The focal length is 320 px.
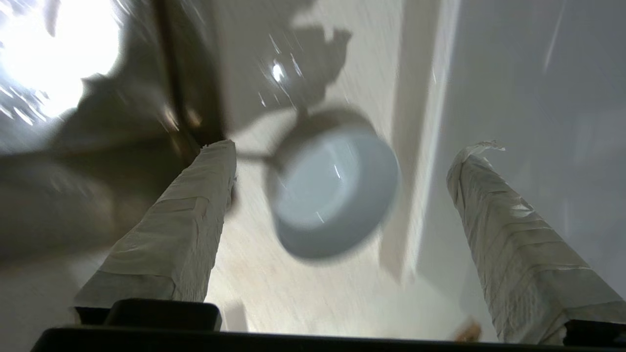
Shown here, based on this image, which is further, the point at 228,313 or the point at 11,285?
the point at 228,313

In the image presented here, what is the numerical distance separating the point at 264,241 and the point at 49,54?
0.214 meters

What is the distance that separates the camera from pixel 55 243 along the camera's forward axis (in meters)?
0.226

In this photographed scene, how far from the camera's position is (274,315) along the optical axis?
1.133 feet

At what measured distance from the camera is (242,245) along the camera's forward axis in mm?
290

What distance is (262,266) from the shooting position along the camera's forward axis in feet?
1.023

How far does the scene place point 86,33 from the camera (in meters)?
0.212

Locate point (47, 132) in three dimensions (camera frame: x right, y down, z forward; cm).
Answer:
(-18.5, -3.1, 21.5)

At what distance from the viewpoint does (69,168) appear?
0.236m

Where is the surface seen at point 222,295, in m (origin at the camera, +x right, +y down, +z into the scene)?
(-0.088, 0.113, 0.301)

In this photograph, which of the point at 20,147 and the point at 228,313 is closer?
the point at 20,147

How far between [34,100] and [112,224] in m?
0.099

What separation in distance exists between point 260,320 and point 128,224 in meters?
0.174

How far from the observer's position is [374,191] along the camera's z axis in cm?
32.2

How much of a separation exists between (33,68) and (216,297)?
22.8cm

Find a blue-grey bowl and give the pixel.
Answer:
(332, 195)

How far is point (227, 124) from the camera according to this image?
0.845 ft

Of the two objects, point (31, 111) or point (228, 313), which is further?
point (228, 313)
